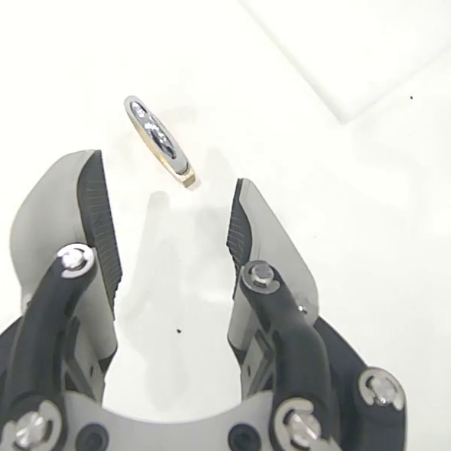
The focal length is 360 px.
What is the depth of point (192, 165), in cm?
19.5
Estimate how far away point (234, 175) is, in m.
0.193
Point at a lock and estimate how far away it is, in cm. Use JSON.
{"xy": [159, 143], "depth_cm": 17.5}
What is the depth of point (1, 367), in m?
0.075
